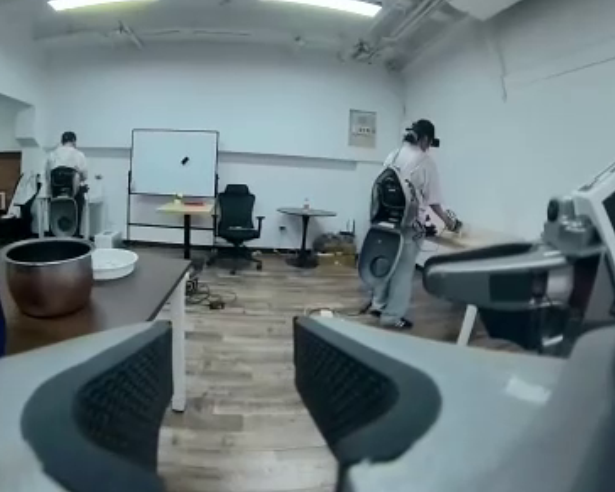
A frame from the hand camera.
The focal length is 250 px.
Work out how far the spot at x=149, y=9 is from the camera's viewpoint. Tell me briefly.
About 1.8m from the camera.

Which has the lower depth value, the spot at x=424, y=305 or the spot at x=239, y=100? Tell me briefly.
The spot at x=424, y=305 sits closer.

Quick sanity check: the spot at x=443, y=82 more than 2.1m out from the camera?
Yes

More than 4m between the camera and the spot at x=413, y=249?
No

